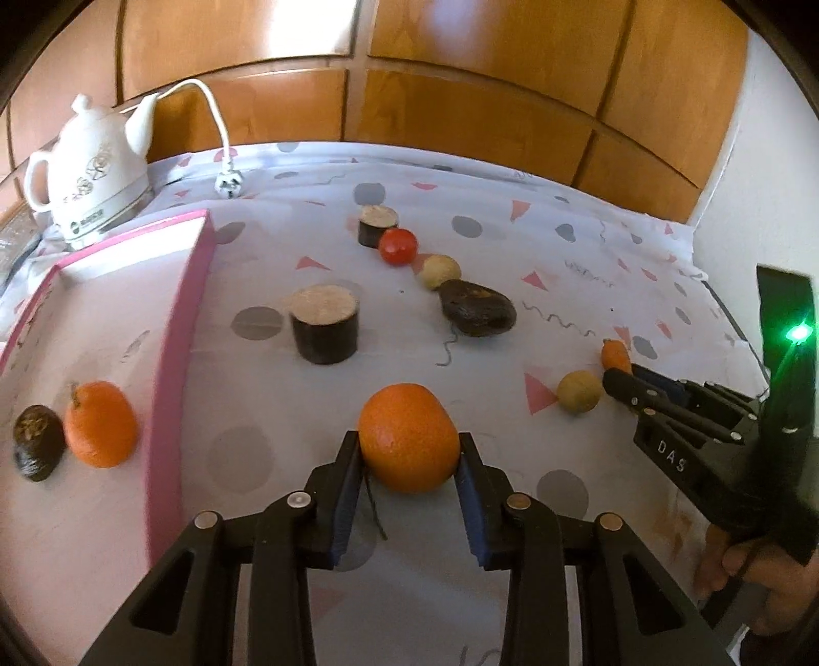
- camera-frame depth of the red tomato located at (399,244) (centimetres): 21.5
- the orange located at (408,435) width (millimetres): 34
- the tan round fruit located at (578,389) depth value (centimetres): 15.3
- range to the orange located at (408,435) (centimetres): 10.3
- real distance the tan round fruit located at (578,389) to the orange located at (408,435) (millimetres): 106
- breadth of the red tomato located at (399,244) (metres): 0.028
